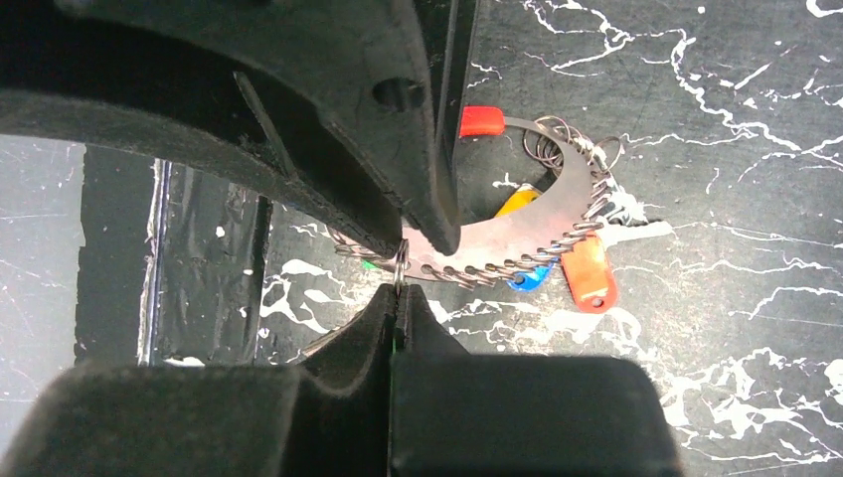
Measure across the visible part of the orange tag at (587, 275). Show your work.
True size ≈ 2.2 cm
Edge pixels: (568, 282), (610, 268)
Size in pixels = √((610 - 568)² + (282 - 268)²) = 44 px
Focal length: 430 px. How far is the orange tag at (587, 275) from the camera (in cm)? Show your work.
Distance from the camera = focal length × true size / size in pixels = 430 × 2.2 / 44 = 21.5 cm
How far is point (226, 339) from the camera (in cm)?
27.0
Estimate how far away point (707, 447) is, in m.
0.231
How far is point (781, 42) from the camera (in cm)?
20.5
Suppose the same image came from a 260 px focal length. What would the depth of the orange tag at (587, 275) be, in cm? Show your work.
Distance from the camera = focal length × true size / size in pixels = 260 × 2.2 / 44 = 13.0 cm
